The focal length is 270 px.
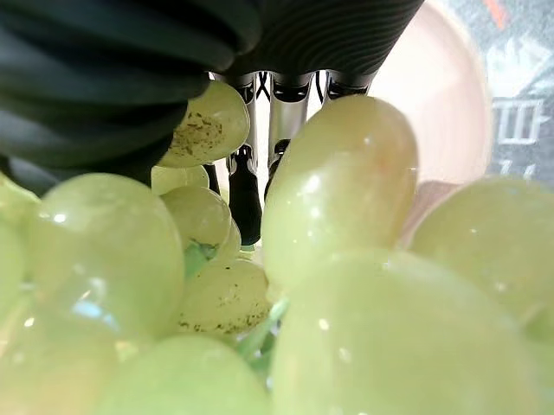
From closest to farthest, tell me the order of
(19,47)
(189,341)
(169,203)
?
(19,47)
(189,341)
(169,203)

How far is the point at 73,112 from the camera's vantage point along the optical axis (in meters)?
0.043

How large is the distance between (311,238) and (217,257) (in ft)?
0.117

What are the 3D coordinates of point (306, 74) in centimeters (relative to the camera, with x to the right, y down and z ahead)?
(1.3, -4.5, 8.2)

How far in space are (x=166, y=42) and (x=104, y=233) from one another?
0.113 feet

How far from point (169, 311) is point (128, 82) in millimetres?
46

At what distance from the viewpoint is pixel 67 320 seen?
49 mm

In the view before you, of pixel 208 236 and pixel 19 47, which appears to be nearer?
pixel 19 47

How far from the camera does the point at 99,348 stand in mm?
50

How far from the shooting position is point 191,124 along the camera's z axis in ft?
0.238

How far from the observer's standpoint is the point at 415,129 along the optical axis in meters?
0.143

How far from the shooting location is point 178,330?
0.065 metres

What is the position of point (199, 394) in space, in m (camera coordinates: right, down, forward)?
(-0.011, 0.029, 0.047)

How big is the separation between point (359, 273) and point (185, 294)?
0.148 feet

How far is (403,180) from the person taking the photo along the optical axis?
0.199ft

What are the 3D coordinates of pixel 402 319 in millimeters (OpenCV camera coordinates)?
(23, 16, 45)

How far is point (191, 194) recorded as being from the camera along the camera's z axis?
0.083m

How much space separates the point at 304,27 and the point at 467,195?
0.165 feet

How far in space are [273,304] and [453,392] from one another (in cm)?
3.7

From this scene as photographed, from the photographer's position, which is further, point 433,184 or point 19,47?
point 433,184

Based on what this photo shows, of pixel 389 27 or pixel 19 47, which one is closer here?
pixel 19 47

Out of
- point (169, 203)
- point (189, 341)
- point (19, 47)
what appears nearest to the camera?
point (19, 47)

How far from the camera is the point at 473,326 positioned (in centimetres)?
4.4
